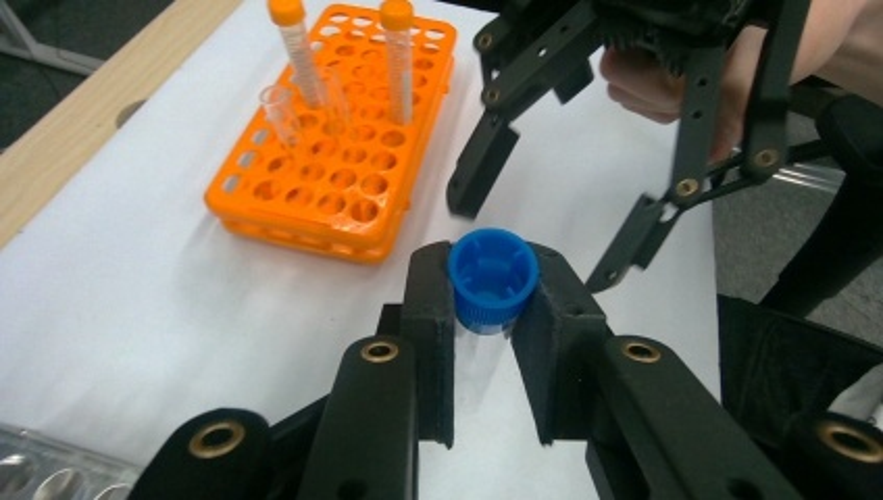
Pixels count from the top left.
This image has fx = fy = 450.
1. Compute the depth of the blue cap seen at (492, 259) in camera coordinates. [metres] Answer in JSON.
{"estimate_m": 0.099}
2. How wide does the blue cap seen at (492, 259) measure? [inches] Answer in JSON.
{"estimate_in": 0.7}
